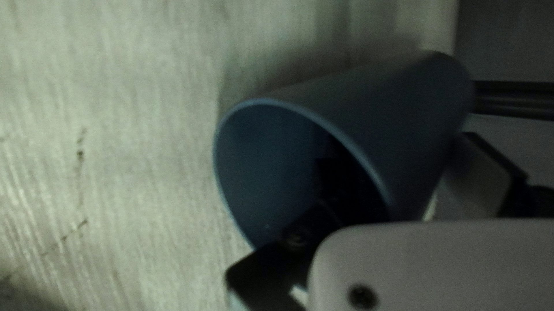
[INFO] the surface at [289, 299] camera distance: 4 inches
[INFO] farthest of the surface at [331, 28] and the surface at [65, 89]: The surface at [331, 28]
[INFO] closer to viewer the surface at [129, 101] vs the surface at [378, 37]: The surface at [129, 101]
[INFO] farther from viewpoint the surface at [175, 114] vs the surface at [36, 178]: The surface at [175, 114]
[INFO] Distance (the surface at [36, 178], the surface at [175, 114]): 2 inches
